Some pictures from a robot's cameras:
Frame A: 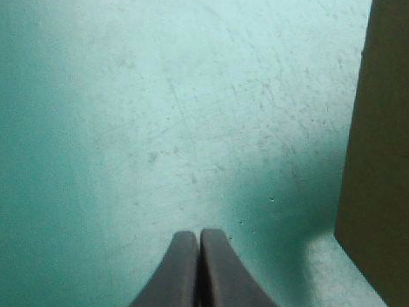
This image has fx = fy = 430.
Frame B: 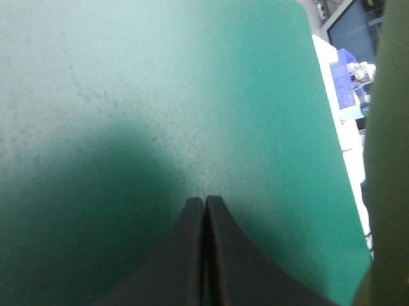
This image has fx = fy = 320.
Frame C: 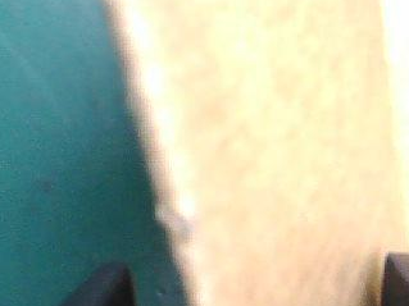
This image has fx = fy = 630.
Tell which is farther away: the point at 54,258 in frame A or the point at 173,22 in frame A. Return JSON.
{"answer": "point at 173,22 in frame A"}

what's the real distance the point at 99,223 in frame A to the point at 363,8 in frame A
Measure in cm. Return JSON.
{"answer_cm": 30.6}

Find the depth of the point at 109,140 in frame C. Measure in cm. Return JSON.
{"answer_cm": 17.8}

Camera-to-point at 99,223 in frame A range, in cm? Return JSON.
{"answer_cm": 28.7}

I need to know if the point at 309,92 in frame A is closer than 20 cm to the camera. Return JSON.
{"answer": false}

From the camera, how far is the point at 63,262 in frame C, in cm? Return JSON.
{"answer_cm": 18.4}

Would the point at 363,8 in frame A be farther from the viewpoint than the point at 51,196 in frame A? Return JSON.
{"answer": true}

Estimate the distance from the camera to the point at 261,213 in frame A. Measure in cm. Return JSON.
{"answer_cm": 31.2}

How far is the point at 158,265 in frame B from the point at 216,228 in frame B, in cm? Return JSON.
{"answer_cm": 2.3}

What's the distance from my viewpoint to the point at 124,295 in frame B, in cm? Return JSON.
{"answer_cm": 6.1}

